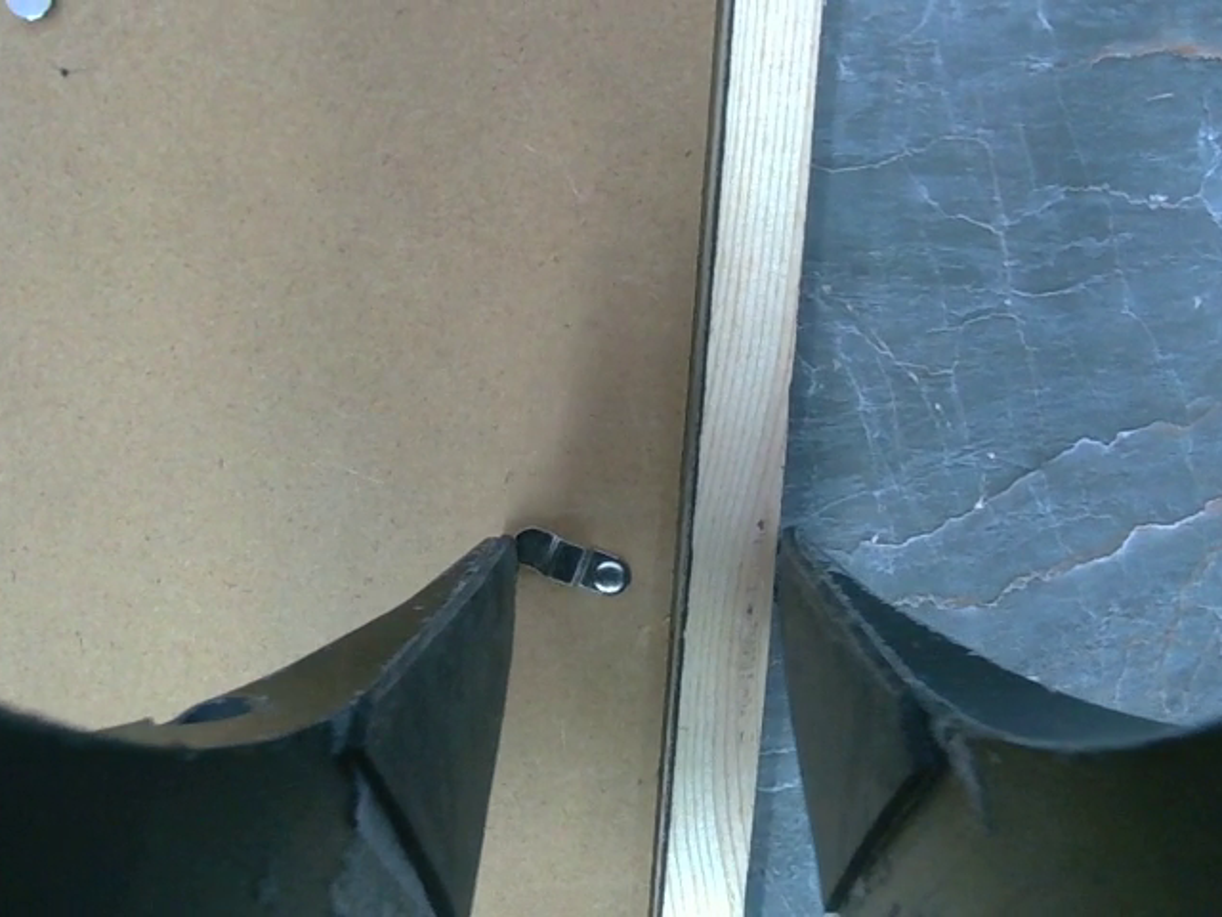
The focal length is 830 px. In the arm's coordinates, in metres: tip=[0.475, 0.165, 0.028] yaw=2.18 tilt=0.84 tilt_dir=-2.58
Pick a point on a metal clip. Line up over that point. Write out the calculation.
Metal clip: at (571, 564)
Going straight down, the gripper lands at: (642, 542)
Error right in the image ≈ -0.014 m
Error up in the image ≈ -0.004 m
Image right, in the arm's axes = (cos(yaw), sin(yaw)) = (cos(2.18), sin(2.18)) = (-0.572, 0.820)
Image up, in the arm's axes = (-sin(yaw), cos(yaw)) = (-0.820, -0.572)
Move = error right × image right + error up × image up = -0.014 × (-0.572, 0.820) + (-0.004) × (-0.820, -0.572) = (0.011, -0.009) m
Target = tip + move = (0.475, 0.165) + (0.011, -0.009) = (0.486, 0.156) m
Distance to move = √(0.011² + (-0.009)²) = 0.014 m
Lined up before moving (within 0.02 m)? 0.014 < 0.02, so yes
